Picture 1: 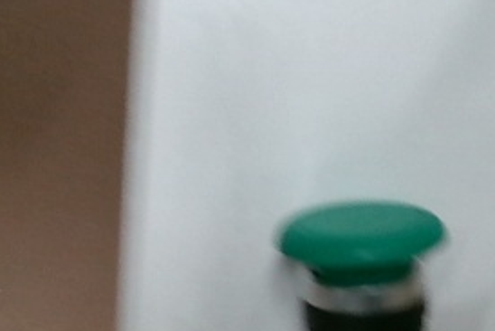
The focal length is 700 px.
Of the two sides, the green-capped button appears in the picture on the right.
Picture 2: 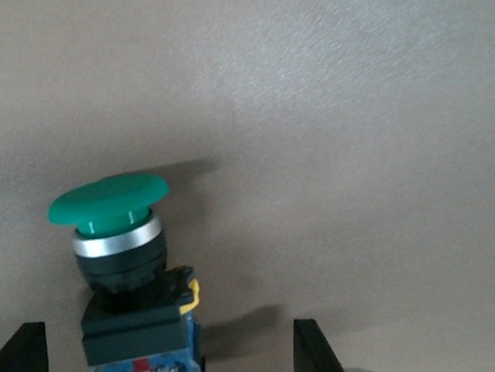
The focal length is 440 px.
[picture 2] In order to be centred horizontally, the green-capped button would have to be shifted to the right.
